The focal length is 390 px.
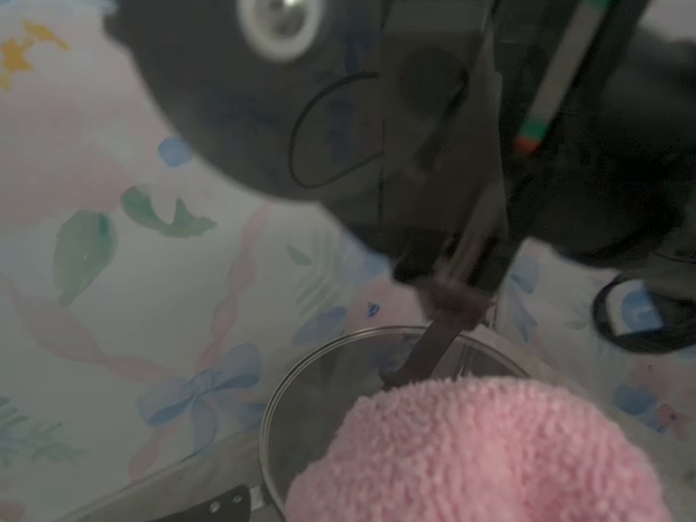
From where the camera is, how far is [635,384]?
0.538 metres

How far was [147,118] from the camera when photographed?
397 millimetres

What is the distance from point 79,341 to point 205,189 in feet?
0.634

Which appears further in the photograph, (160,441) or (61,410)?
(160,441)

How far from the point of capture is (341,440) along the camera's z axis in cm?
6.3

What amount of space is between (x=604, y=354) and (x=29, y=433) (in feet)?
2.449

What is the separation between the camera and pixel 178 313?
458 mm

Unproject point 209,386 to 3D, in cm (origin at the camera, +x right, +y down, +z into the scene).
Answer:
(-17.5, 15.2, 50.2)

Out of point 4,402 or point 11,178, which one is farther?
point 4,402

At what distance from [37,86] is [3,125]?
4.0 centimetres

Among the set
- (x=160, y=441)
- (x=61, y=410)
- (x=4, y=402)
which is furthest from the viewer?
(x=160, y=441)

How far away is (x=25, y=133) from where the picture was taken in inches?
13.93

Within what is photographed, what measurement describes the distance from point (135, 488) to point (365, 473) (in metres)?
0.534

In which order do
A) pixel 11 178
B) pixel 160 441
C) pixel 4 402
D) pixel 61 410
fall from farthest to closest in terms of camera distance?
pixel 160 441 → pixel 61 410 → pixel 4 402 → pixel 11 178

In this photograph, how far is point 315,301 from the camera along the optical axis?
0.555m

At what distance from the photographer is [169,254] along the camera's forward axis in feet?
1.435

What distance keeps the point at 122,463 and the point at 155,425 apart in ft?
0.171

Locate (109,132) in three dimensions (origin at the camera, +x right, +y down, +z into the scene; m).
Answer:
(-0.218, -0.110, 0.383)

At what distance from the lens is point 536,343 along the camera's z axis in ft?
2.238

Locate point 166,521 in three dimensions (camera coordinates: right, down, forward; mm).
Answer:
(-148, 201, 319)

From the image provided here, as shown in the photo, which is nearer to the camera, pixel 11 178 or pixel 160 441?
pixel 11 178

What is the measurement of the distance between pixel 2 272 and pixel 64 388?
124 mm

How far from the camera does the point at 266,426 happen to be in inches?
16.37
